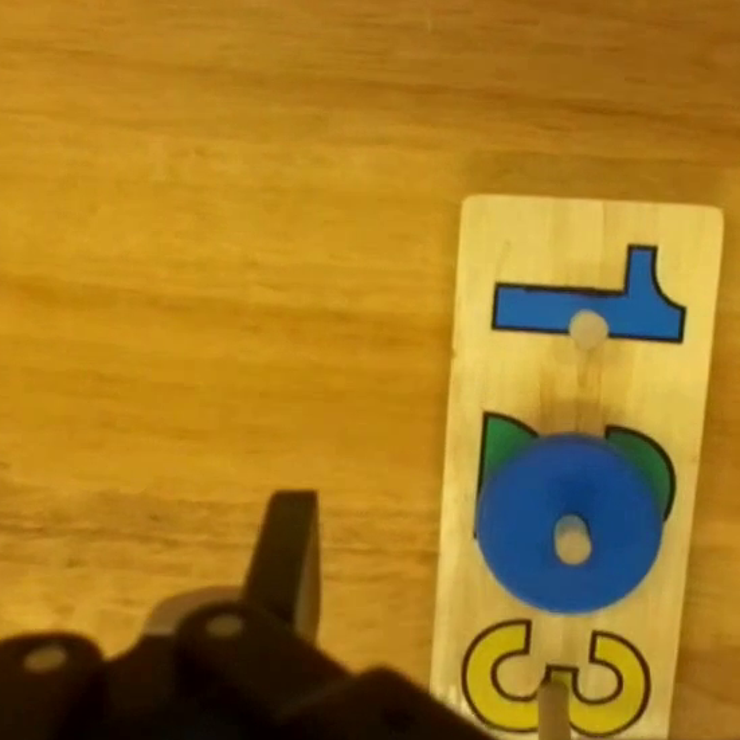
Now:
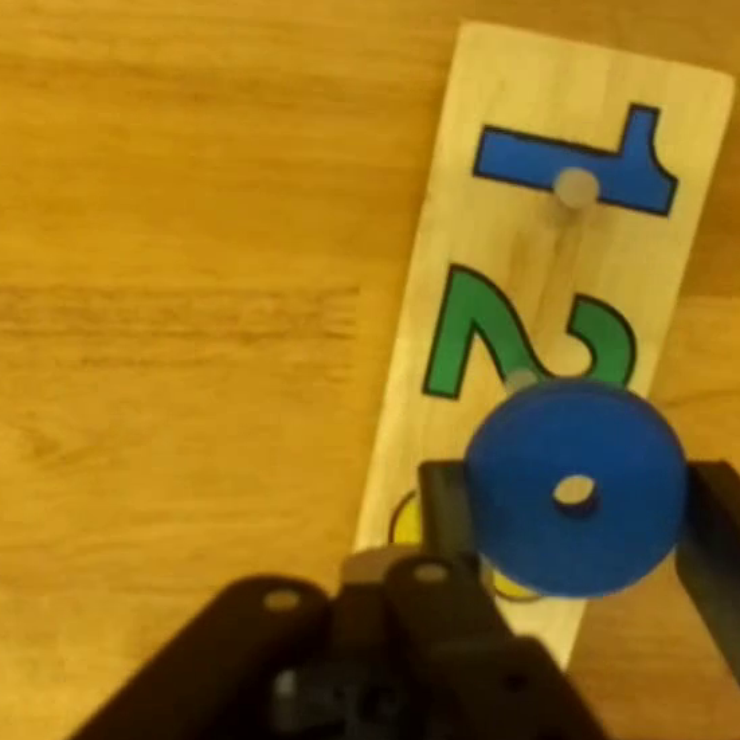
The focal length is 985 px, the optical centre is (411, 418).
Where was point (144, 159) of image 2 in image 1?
[340, 393]
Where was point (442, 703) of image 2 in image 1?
on the gripper
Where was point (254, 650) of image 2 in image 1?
on the gripper
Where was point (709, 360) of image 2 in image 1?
out of view
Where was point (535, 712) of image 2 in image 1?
on the gripper
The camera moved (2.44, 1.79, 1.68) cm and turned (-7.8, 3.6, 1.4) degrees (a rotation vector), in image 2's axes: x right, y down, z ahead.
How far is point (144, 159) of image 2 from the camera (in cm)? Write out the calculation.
Same point in image 1: (340, 393)
Lens distortion: small
Without the rotation = (340, 393) rotated by (7.8, -3.6, -1.4) degrees = (274, 259)
Parallax in x = 274 - 144 = 130 px
Pixels from centre = 274 - 411 = -137 px
Depth = (focal length × move right - pixels from centre × move ahead) / parallax = (985 × 2.44 - (-137) × 1.68) / 130 = (2403.4 - (-230.16)) / 130 = 2633.56 / 130 = 20.3 cm
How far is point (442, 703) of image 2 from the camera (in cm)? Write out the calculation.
Same point in image 1: it moves with the camera, so can't triangulate
Depth ≈ 9.7 cm
